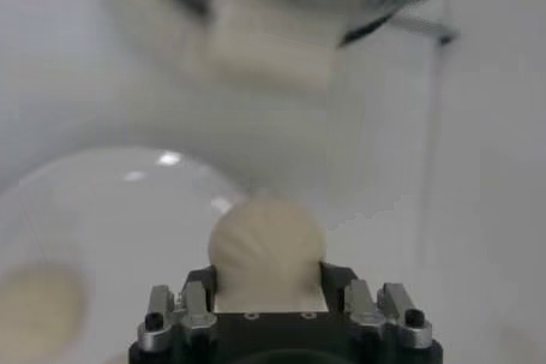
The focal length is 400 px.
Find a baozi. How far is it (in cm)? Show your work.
Position in the image: (265, 249)
Opposite edges: (209, 254), (324, 254)
Apparent size = 324 - 209 = 115 px
Physical size ≈ 6.6 cm
Depth = focal length · physical size / apparent size = 400 · 6.6 / 115 = 23.0 cm
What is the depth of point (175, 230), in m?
0.399
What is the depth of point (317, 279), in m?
0.222
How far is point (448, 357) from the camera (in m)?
0.453
